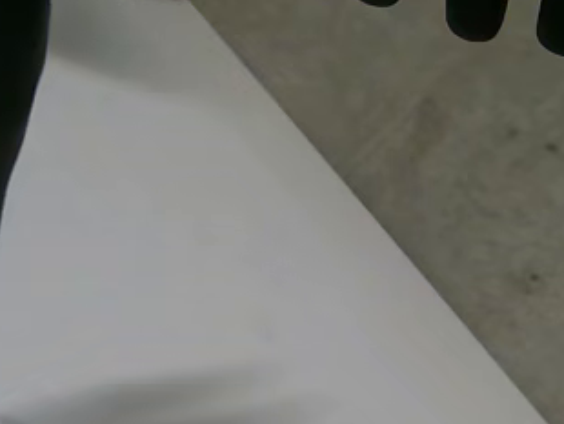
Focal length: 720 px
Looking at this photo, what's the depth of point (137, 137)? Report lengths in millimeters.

437

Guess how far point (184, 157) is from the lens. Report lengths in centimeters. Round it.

46

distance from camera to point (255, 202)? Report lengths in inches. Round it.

20

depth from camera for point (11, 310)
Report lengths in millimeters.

250

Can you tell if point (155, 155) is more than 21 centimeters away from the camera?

Yes

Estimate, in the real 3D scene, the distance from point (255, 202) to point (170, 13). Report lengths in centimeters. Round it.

33

